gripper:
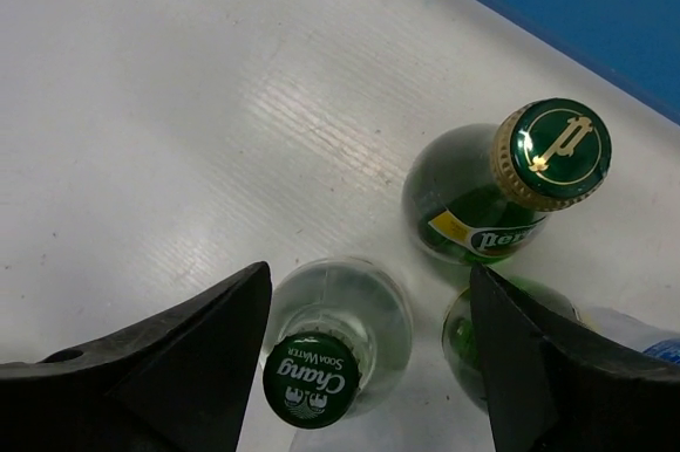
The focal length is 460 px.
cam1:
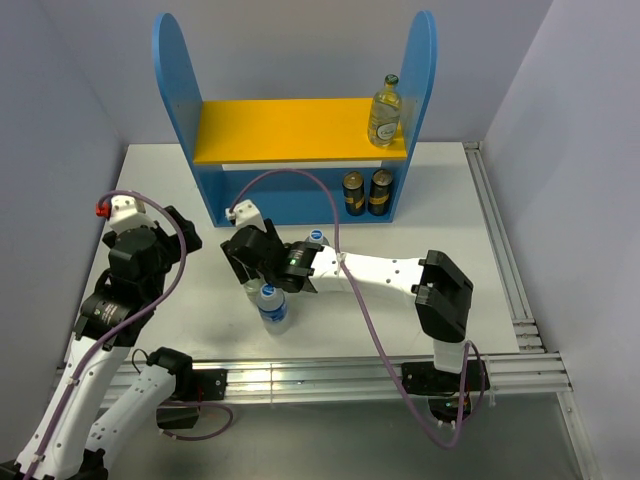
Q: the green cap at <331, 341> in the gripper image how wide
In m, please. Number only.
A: 0.026
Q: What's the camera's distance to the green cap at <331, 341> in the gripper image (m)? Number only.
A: 0.128
